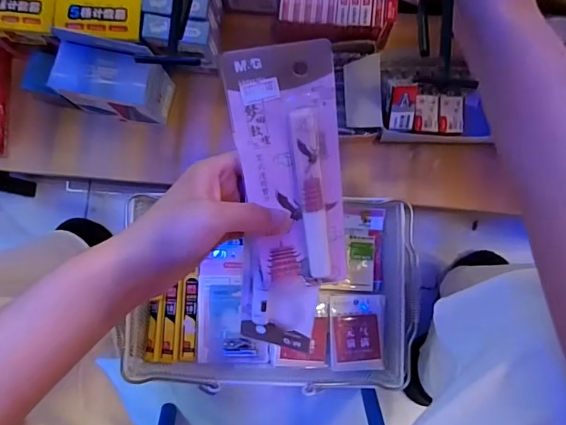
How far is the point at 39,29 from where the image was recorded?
0.557 m

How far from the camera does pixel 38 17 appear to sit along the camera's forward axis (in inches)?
21.71

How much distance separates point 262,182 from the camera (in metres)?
0.277

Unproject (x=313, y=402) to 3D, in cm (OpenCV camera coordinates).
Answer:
(5.2, 31.7, 73.3)

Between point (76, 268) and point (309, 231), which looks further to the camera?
point (309, 231)

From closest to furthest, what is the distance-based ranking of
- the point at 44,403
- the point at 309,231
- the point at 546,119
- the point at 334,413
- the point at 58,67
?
1. the point at 546,119
2. the point at 309,231
3. the point at 44,403
4. the point at 58,67
5. the point at 334,413

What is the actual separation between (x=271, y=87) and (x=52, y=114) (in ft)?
1.656

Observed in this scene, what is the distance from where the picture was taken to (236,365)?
0.593 metres

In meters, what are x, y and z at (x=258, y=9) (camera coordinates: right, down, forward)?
(-0.035, -0.292, 0.632)

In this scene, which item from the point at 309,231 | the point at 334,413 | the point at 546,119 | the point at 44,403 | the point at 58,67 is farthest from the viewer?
the point at 334,413

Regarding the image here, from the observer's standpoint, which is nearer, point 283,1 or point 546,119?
point 546,119

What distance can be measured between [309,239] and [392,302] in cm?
34.7

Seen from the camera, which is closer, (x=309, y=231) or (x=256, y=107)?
(x=256, y=107)

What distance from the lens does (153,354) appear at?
1.953ft

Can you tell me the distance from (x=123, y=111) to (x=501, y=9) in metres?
0.499

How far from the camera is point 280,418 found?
0.725 m

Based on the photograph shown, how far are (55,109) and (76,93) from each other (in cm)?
9.7

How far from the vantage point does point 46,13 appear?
1.809 ft

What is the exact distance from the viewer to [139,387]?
73.0 centimetres

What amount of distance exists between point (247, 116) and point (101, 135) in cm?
46.8

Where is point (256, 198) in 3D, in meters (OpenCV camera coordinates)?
(-0.017, -0.009, 0.281)

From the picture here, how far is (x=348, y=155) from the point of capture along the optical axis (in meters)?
0.630

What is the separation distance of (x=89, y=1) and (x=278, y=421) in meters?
0.674
